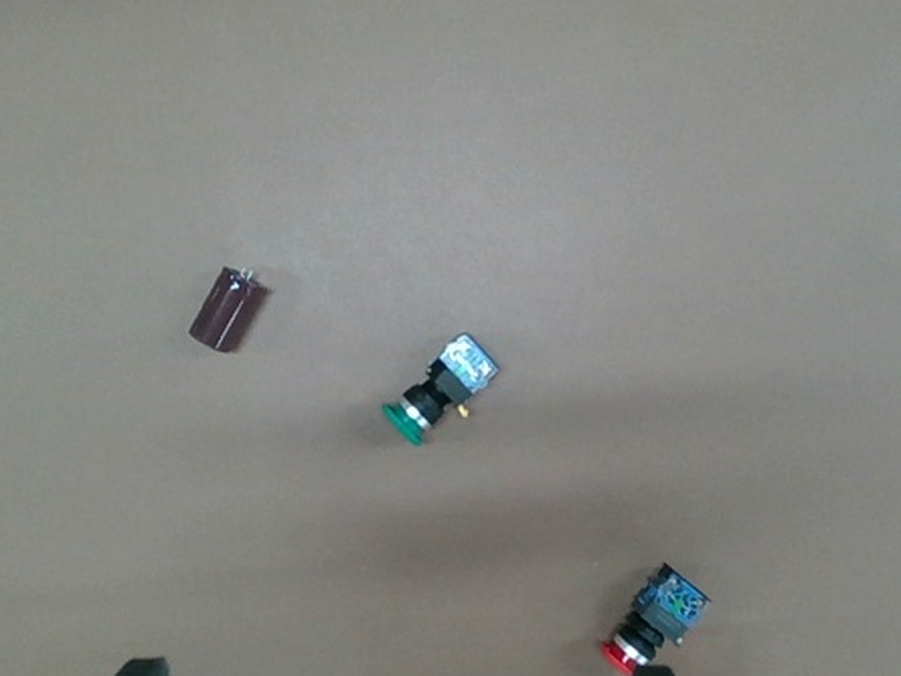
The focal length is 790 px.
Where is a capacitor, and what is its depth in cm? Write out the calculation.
Pixel: (229, 304)
Opposite edges: (210, 346), (250, 273)
Apparent span = √((250 - 210)² + (346 - 273)²) = 83 px
Physical span ≈ 5.5 cm
Distance = focal length · physical span / apparent span = 790 · 5.5 / 83 = 52.3 cm
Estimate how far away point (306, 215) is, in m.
0.530
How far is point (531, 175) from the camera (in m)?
0.530
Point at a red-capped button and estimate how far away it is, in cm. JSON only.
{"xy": [659, 620], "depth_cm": 53.6}
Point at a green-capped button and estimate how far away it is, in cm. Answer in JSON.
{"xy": [438, 391], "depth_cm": 52.0}
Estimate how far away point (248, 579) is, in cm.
55.8
